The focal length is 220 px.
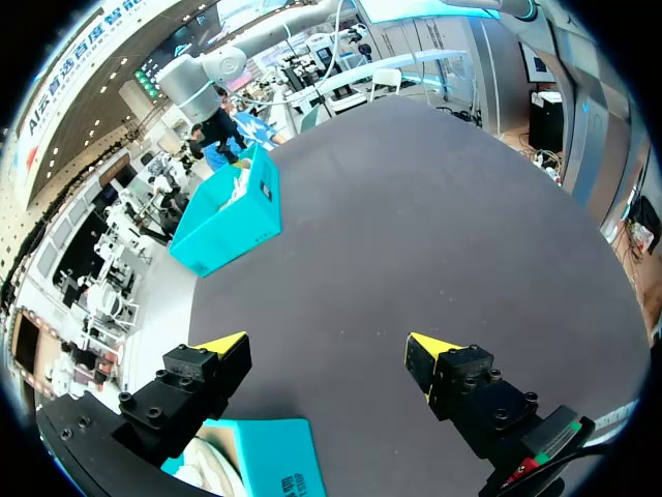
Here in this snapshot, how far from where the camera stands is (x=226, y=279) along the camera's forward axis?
52.3 cm

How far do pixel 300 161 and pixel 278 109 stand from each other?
3.421 metres

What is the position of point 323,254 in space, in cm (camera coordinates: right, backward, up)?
(-1.1, -42.9, -0.1)

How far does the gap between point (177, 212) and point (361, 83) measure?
15.655ft

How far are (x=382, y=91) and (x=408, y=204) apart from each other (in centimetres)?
410.2

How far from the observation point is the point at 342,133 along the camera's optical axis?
0.742m

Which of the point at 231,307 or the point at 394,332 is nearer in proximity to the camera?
the point at 394,332

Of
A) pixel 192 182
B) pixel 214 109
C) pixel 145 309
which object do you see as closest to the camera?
pixel 214 109

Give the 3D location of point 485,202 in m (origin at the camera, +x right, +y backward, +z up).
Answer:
(0.298, -0.331, 0.098)

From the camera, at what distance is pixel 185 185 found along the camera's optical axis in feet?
15.105

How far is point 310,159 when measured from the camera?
0.700 metres

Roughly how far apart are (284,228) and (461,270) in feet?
1.322

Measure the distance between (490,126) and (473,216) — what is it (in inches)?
77.04

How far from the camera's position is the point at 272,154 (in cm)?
91.4

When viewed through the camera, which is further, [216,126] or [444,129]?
[444,129]

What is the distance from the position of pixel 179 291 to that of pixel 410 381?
114.01 inches

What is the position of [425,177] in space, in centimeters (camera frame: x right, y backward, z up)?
(21.5, -43.2, 16.9)

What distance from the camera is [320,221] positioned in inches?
19.31

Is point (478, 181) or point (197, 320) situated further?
point (197, 320)

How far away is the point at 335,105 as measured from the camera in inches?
99.63

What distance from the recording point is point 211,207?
75.8 cm

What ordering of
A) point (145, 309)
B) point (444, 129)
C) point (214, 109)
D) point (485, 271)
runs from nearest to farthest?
point (485, 271), point (214, 109), point (444, 129), point (145, 309)

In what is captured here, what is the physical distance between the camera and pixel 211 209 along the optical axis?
752mm
